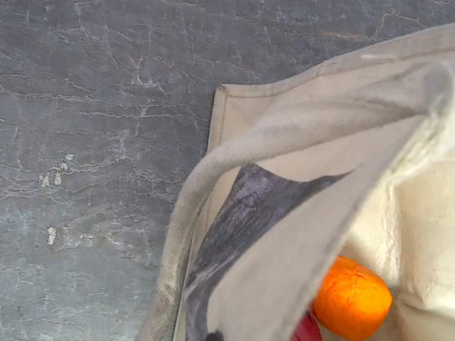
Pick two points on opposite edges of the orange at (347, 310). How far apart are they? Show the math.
Actual size: about 5.7 cm
Endpoints: (335, 333), (370, 271)
Apparent size = sqrt((370 - 335)^2 + (333 - 271)^2) = 71 px
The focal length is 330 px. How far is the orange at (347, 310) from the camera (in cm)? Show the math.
Distance = focal length * actual size / apparent size = 330 * 5.7 / 71 = 26.5 cm
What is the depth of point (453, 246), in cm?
26.0
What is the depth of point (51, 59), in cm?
30.8
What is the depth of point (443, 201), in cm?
26.0
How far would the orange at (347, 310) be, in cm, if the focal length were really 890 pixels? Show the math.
Distance = focal length * actual size / apparent size = 890 * 5.7 / 71 = 71.5 cm
